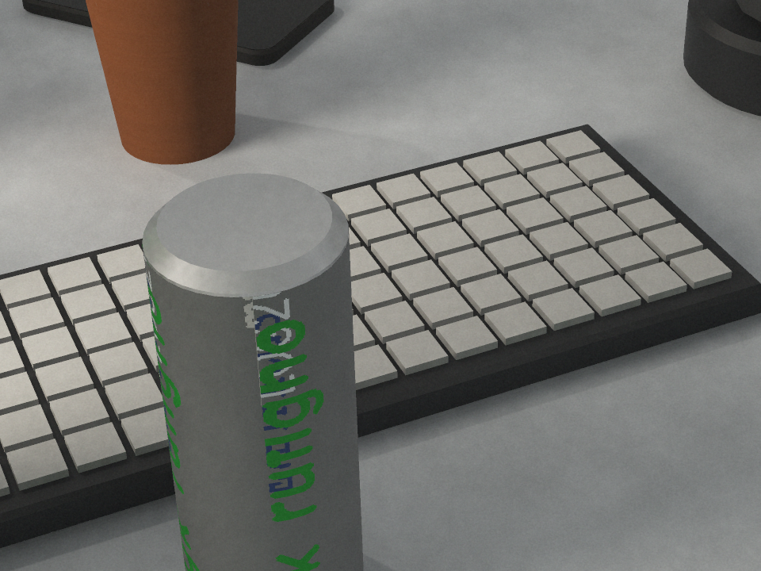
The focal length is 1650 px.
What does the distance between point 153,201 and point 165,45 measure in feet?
0.210

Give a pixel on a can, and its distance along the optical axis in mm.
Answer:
(258, 373), 419 mm

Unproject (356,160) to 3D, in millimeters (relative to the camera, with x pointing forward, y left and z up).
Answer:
(699, 10, 53)

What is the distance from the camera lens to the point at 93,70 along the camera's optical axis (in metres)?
0.770

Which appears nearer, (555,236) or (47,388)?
(47,388)

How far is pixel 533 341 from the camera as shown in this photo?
574mm

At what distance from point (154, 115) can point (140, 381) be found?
0.164 meters

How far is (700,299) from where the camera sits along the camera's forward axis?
0.591m

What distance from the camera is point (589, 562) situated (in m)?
0.507

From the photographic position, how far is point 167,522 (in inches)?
20.70

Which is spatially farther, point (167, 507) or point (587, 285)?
point (587, 285)

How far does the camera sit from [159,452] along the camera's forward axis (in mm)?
532

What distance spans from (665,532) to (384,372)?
10.8cm

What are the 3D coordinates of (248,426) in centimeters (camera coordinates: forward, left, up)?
(42.9, 3.4, -3.6)

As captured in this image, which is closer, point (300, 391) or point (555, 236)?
point (300, 391)

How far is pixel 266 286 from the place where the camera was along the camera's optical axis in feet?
1.327

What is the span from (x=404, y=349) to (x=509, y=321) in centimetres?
4.0

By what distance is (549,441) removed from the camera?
552 millimetres
